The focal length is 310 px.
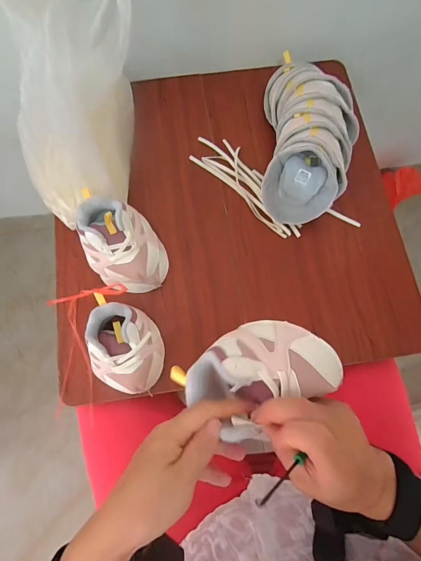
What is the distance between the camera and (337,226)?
0.532 metres

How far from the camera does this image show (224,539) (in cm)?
33.6

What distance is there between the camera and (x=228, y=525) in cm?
34.7

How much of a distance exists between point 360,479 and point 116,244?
37.5 cm

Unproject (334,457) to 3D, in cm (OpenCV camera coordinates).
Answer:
(8.6, 12.3, 21.4)

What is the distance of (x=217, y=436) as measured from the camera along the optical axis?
0.837 feet

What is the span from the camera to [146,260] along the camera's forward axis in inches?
18.06

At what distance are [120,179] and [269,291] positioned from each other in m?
0.305

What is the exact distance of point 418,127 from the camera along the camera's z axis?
110.2cm

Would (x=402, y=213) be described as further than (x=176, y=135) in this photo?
Yes

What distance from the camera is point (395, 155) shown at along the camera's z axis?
3.785ft

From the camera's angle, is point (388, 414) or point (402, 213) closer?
point (388, 414)

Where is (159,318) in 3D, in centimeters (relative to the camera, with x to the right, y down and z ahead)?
(-8.1, 6.0, 48.9)

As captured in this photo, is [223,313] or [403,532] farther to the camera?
[223,313]

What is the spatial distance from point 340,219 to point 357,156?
0.125m

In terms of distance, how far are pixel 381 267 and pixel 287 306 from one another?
0.565ft

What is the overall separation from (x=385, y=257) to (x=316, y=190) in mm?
161

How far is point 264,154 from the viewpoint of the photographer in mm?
563

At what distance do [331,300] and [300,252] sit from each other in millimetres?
93

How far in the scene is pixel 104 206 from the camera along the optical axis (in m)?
0.427

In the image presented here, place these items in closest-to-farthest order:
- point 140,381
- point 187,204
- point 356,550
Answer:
point 356,550 < point 140,381 < point 187,204

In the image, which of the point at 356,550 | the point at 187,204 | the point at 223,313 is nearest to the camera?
the point at 356,550

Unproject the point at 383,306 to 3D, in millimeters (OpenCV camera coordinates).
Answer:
(280, 42, 500)
